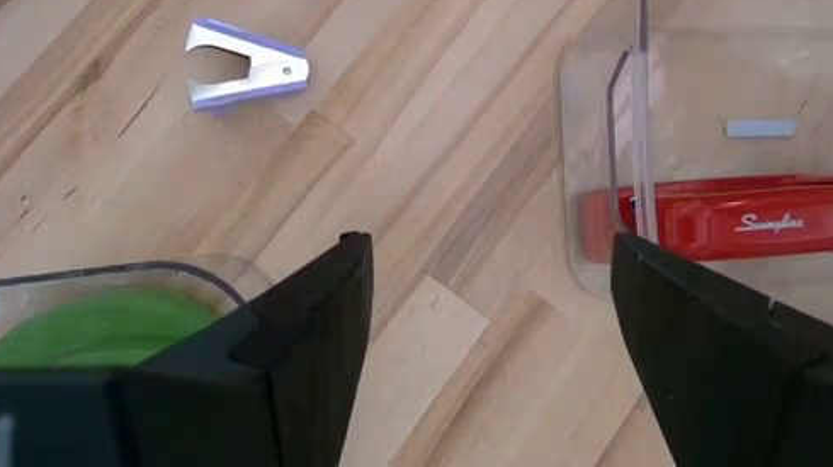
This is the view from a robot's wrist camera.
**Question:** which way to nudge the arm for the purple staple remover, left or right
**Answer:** left

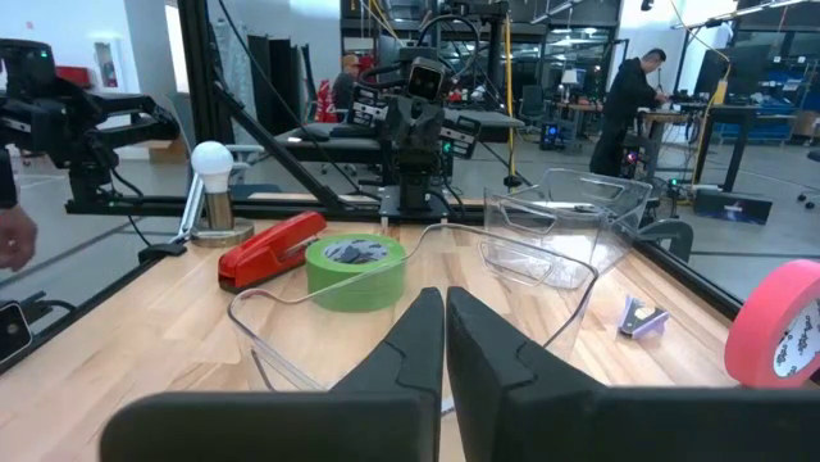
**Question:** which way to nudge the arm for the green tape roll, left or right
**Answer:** left

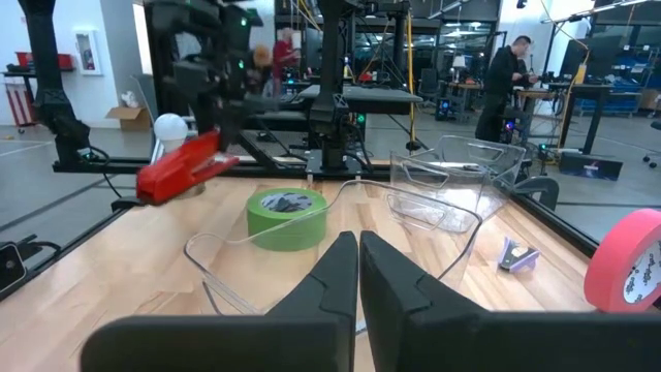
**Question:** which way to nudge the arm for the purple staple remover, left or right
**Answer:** right

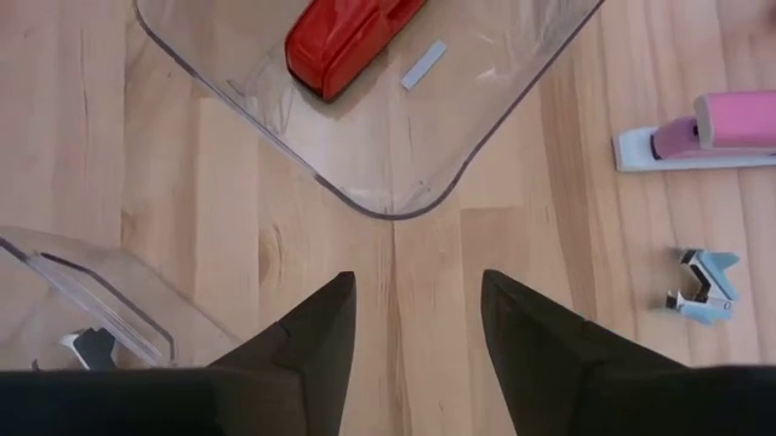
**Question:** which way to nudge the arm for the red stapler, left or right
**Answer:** left

